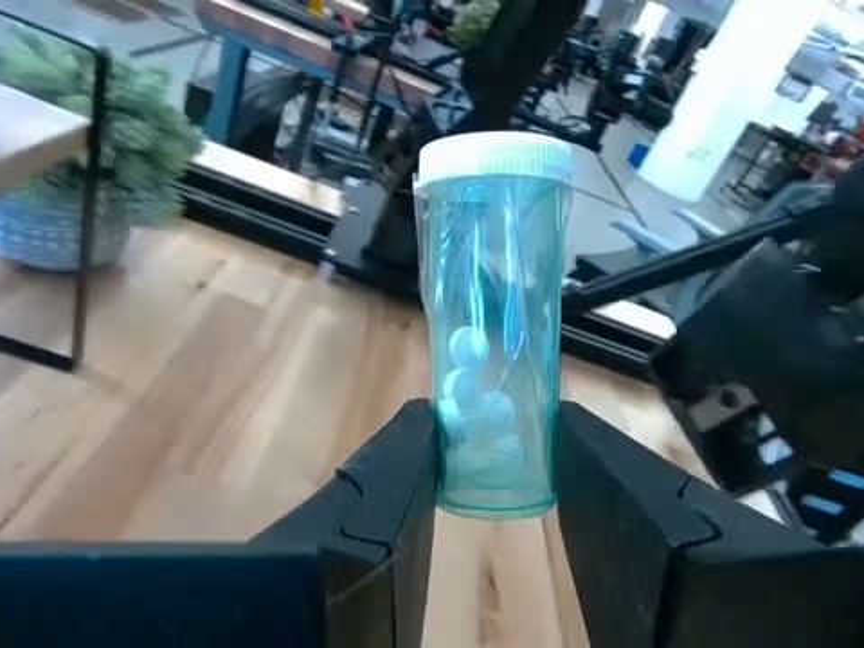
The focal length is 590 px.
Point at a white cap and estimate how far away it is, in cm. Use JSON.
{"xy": [501, 152], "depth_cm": 9.5}
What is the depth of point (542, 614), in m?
0.315
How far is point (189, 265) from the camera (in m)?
0.456
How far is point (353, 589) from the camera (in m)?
0.040
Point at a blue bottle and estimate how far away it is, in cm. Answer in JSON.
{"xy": [492, 189], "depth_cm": 9.6}
